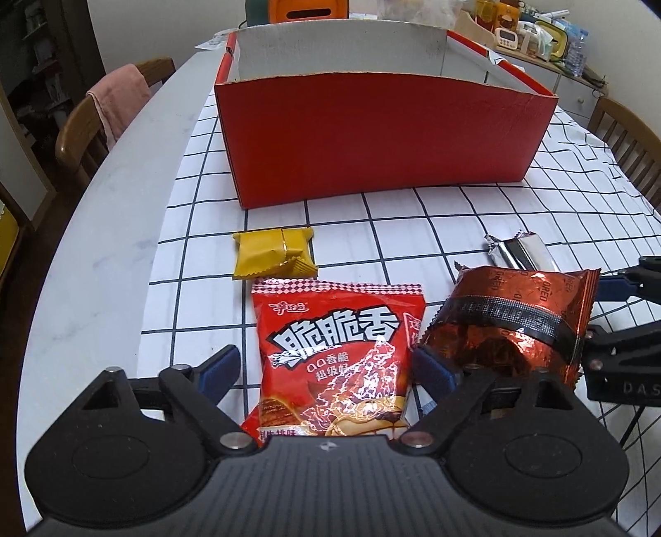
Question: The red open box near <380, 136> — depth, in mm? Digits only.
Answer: 199

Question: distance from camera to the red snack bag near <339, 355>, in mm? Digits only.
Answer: 140

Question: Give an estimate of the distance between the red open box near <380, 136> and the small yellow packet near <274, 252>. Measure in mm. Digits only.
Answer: 109

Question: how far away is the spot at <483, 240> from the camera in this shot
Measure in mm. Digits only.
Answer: 221

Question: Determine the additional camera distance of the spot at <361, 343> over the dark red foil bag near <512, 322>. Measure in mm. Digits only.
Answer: 25

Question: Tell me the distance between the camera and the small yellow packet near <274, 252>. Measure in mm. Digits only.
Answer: 184

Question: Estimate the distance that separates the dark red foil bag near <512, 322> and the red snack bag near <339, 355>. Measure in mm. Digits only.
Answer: 82

